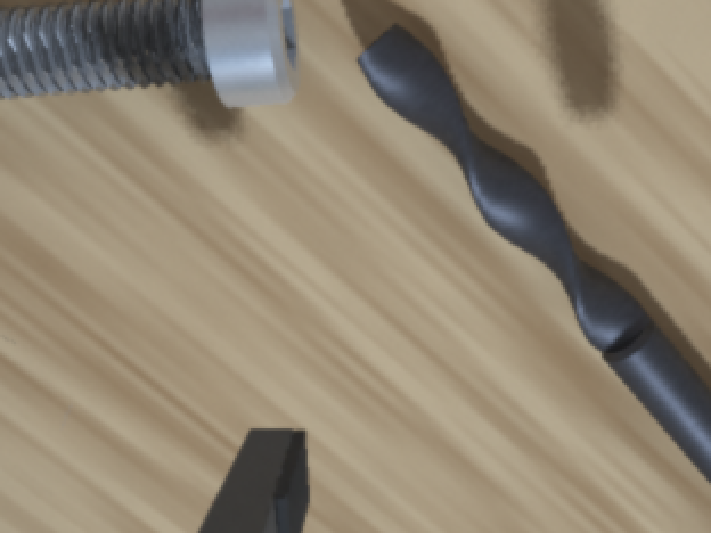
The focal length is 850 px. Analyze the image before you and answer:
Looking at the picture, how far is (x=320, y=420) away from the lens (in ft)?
0.607

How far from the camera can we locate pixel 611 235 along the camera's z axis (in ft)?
0.550

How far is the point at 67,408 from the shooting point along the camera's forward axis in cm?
18.7

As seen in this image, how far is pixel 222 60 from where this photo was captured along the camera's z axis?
137 mm

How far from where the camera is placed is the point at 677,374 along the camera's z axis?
0.538ft

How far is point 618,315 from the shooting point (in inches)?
6.45

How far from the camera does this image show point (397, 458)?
0.187 m

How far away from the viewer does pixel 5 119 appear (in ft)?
0.548

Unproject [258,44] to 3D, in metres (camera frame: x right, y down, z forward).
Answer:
(-0.015, -0.035, 0.135)
